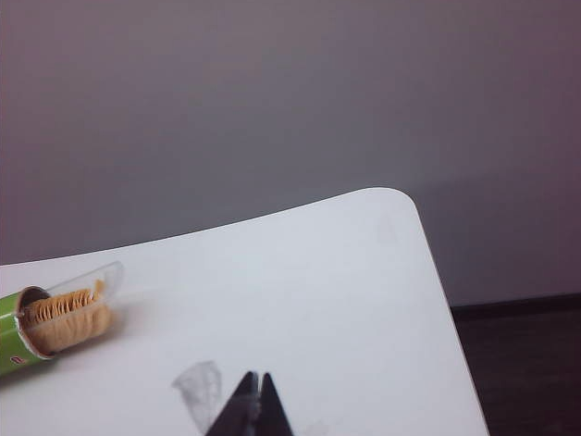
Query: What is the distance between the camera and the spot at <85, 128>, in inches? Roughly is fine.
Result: roughly 31 inches
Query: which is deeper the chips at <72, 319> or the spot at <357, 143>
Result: the spot at <357, 143>
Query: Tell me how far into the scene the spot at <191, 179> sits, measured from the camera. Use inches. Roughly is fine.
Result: roughly 34 inches
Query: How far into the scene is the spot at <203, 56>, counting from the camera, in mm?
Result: roughly 696 millimeters
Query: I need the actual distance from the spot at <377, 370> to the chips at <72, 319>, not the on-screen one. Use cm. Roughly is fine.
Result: roughly 26 centimeters
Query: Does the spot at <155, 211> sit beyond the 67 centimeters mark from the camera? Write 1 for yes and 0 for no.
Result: 1
